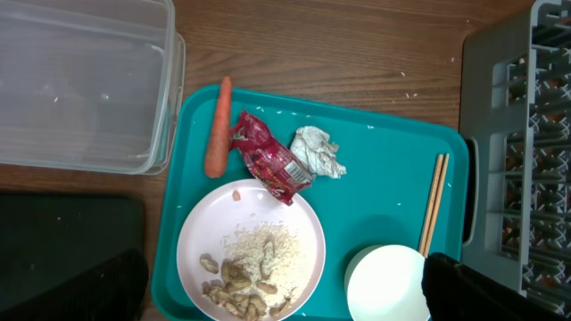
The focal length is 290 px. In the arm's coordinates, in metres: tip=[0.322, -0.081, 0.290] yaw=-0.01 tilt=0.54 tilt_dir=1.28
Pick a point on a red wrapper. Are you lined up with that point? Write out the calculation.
Red wrapper: pixel (274, 166)
Going straight down, the gripper lands at: (248, 200)
Error right in the image ≈ 0.032 m
Error up in the image ≈ 0.044 m
Image right, in the arm's axes = (cos(yaw), sin(yaw)) = (cos(-0.01), sin(-0.01)) = (1.000, -0.010)
Image up, in the arm's axes = (-sin(yaw), cos(yaw)) = (0.010, 1.000)
Move = error right · image right + error up · image up = 0.032 · (1.000, -0.010) + 0.044 · (0.010, 1.000) = (0.032, 0.044) m
Goal = tip + move = (0.322, -0.081) + (0.032, 0.044) = (0.354, -0.037) m
Distance to move = √(0.032² + 0.044²) = 0.054 m
Lined up (within 0.02 m)? 0.054 ≥ 0.02, so no
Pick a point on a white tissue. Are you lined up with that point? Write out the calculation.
White tissue: pixel (312, 148)
Going straight down, the gripper lands at: (248, 200)
Error right in the image ≈ 0.077 m
Error up in the image ≈ 0.067 m
Image right, in the arm's axes = (cos(yaw), sin(yaw)) = (cos(-0.01), sin(-0.01)) = (1.000, -0.010)
Image up, in the arm's axes = (-sin(yaw), cos(yaw)) = (0.010, 1.000)
Move = error right · image right + error up · image up = 0.077 · (1.000, -0.010) + 0.067 · (0.010, 1.000) = (0.078, 0.066) m
Goal = tip + move = (0.322, -0.081) + (0.078, 0.066) = (0.400, -0.015) m
Distance to move = √(0.078² + 0.066²) = 0.102 m
Lined up (within 0.02 m)? 0.102 ≥ 0.02, so no
